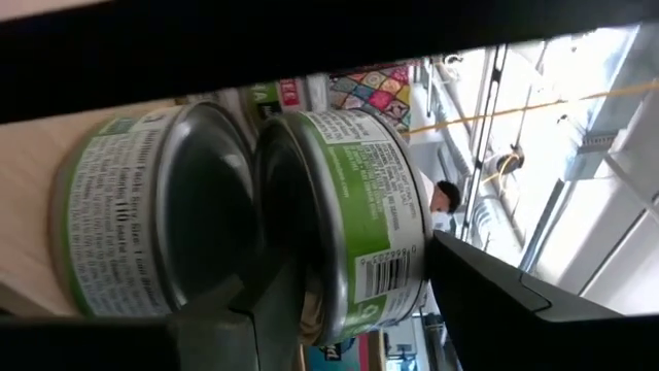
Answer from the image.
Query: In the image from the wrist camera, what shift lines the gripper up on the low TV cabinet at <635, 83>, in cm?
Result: There isn't a low TV cabinet in this view.
Query: Give the pixel coordinates of a green-labelled can.
Result: <354, 206>
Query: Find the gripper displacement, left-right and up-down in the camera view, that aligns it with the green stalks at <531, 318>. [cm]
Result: I don't see the green stalks anywhere in the frame.
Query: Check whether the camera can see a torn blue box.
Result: no
